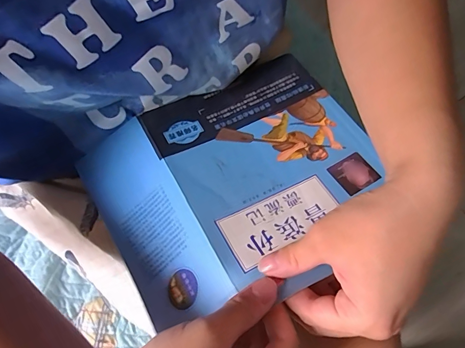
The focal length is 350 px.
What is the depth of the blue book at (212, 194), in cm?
30.0
